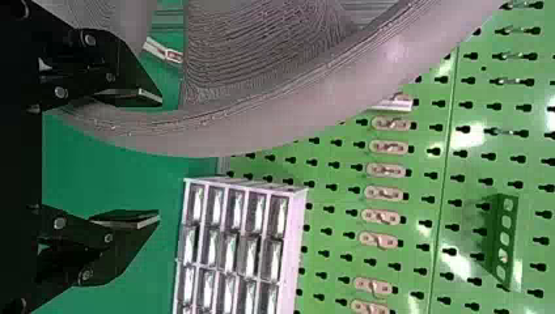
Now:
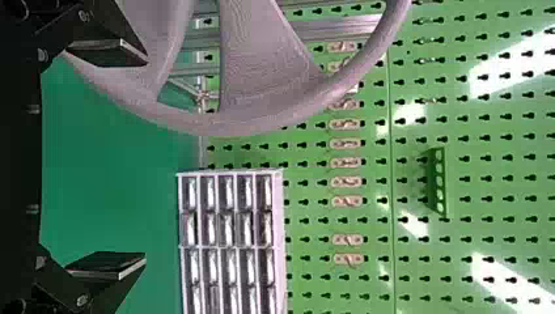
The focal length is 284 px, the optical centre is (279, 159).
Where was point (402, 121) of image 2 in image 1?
[463, 153]
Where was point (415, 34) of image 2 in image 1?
[497, 47]
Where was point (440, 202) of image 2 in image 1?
[502, 265]
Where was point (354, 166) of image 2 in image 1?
[393, 200]
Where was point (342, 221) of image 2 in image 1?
[369, 263]
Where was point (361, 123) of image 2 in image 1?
[410, 149]
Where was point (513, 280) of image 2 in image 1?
out of view
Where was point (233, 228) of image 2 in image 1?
[236, 251]
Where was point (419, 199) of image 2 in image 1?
[472, 255]
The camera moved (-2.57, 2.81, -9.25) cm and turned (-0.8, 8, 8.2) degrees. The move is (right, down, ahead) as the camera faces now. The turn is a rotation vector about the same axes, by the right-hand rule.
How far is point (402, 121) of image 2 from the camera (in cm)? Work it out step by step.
In image 1: (463, 153)
Lens distortion: small
Without the rotation = (463, 153) rotated by (0.8, -8, -8.2) degrees = (409, 128)
Shift in x = 409 − 402 = 7 px, too small to triangulate
Depth ≈ 66.4 cm
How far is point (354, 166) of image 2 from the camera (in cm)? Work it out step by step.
In image 1: (393, 200)
Lens distortion: small
Without the rotation = (393, 200) rotated by (0.8, -8, -8.2) degrees = (353, 181)
Shift in y = 181 − 166 = 15 px
Pixels from centre = 181 − 159 = 22 px
Depth = (focal length × move down − pixels from centre × move ahead) ÷ shift = (284 × 2.81 − 22 × (-9.25)) ÷ 15 = (798.04 − (-203.5)) ÷ 15 = 1001.54 ÷ 15 = 66.8 cm
